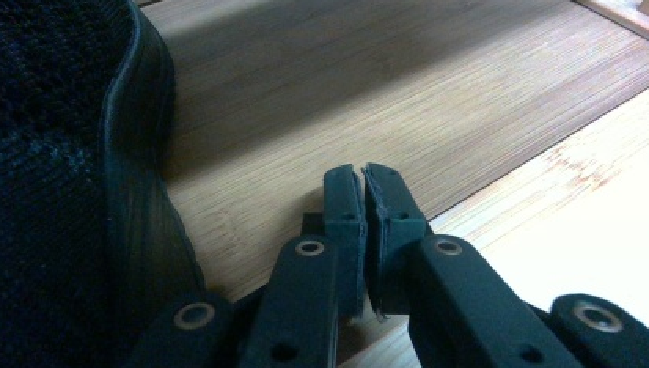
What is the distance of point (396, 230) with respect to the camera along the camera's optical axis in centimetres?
7.4

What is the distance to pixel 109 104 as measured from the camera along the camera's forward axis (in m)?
0.087

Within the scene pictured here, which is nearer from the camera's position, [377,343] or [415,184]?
[377,343]

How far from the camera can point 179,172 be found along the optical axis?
13.1 cm

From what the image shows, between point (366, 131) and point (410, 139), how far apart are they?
1.7 centimetres

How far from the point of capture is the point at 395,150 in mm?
130

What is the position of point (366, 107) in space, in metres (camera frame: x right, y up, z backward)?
(0.018, 0.032, -0.142)

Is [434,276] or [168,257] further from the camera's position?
[168,257]

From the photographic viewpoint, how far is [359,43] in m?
0.165

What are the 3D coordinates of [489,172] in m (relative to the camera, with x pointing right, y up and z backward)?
(0.060, 0.004, -0.123)

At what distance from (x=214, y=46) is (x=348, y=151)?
94 millimetres

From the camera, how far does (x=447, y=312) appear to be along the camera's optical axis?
5.7cm

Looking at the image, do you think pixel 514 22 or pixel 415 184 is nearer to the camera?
pixel 415 184

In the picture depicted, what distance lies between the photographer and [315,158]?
130mm

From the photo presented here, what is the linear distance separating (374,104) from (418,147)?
2.8cm

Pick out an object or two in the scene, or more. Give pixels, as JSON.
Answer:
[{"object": "black shoe", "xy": [65, 176]}]

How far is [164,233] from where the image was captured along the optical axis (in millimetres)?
91

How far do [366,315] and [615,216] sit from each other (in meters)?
0.093
